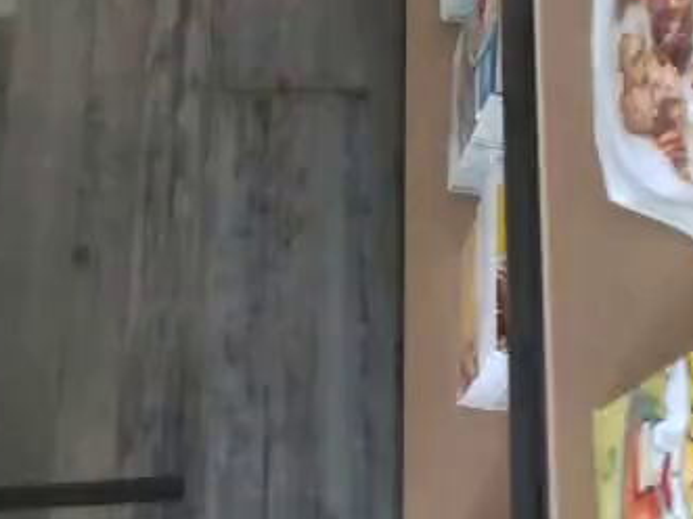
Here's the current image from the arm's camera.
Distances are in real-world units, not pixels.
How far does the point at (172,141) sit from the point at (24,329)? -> 203 millimeters
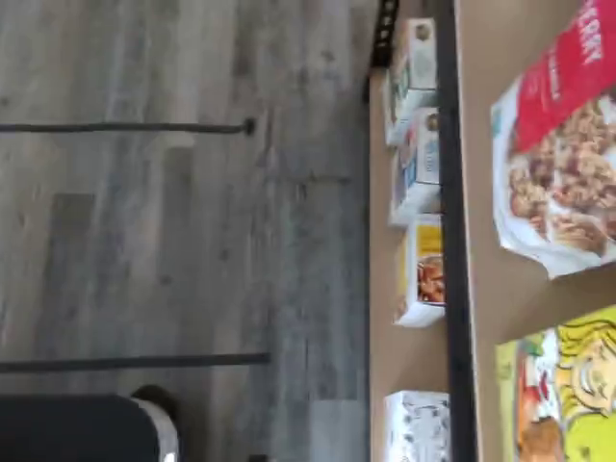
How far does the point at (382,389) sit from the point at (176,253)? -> 458 millimeters
